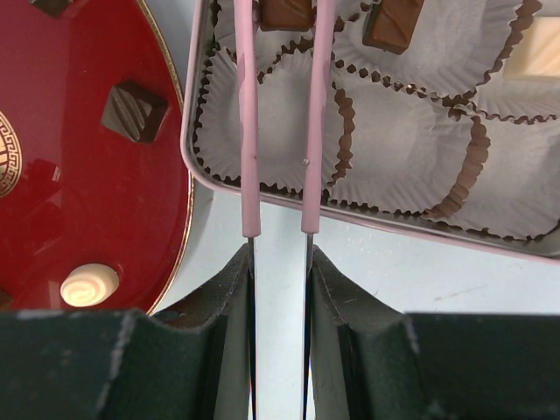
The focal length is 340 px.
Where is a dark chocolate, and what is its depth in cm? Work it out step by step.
Position in the image: (135, 111)
Edge pixels: (122, 135), (145, 90)
Size in the image = √((145 − 122)² + (135 − 90)²) = 51 px
Physical size ≈ 2.6 cm
Distance from the camera = focal length × physical size / size in the image = 340 × 2.6 / 51 = 17.3 cm
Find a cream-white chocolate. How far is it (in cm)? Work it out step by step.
Position in the image: (92, 282)
Edge pixels: (63, 298), (115, 272)
Size in the image = √((115 − 63)² + (298 − 272)²) = 58 px
Physical size ≈ 3.7 cm
Distance from the camera = focal length × physical size / size in the image = 340 × 3.7 / 58 = 21.7 cm
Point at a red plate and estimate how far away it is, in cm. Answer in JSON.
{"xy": [90, 196], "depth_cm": 21.3}
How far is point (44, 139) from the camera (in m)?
0.20
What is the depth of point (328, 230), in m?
0.21
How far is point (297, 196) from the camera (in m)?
0.16
